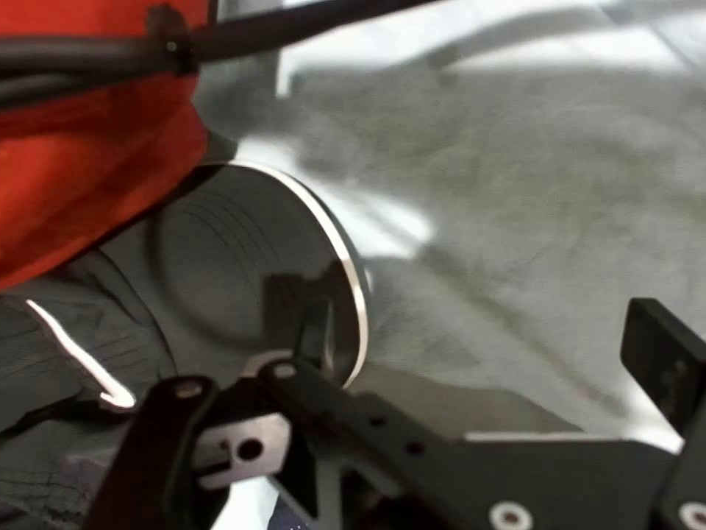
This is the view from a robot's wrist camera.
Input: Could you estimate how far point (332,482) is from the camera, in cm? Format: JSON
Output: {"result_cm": 9.7}
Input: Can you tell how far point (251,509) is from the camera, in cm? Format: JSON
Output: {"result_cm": 25.3}
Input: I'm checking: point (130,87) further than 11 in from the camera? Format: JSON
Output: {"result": false}
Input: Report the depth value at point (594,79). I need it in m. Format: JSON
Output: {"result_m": 0.222}
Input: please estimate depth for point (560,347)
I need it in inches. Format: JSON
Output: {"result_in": 9.3}
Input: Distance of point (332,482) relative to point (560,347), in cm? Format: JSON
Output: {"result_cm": 17.0}
